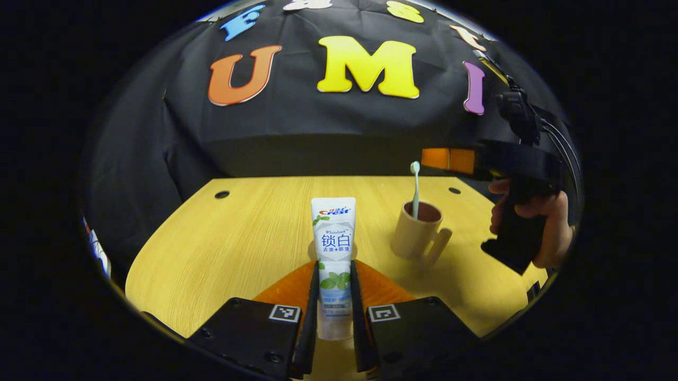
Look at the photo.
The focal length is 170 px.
Please tell me whether pixel <237, 292> or pixel <288, 134> is farther from the camera. Reply in plain English.
Pixel <288, 134> is the farther one.
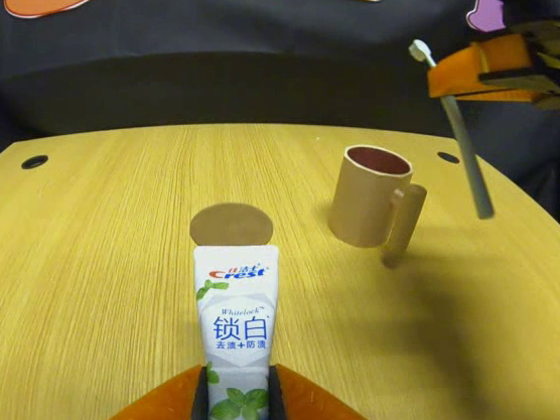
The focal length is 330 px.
Please tell me whether pixel <475, 220> or pixel <259, 23> is farther from the camera. Reply in plain English.
Pixel <259, 23> is the farther one.
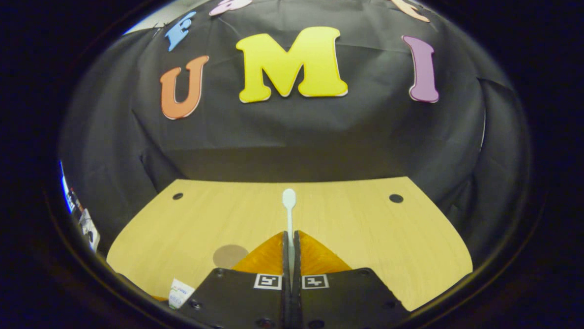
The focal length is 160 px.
Please tell me whether pixel <304, 153> or pixel <357, 111> is farther from the camera. Reply in plain English.
Pixel <304, 153> is the farther one.
